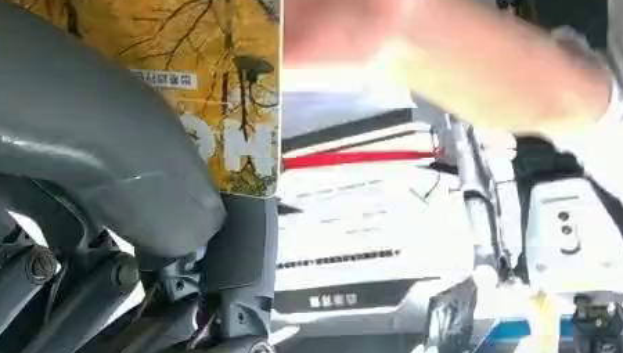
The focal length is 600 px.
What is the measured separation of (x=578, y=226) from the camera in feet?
6.13

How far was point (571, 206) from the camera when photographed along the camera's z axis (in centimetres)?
188.0

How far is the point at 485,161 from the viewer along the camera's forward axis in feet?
6.98

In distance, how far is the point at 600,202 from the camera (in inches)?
73.12

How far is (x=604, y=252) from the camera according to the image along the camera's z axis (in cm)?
184.0

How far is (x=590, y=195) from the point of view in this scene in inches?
73.44
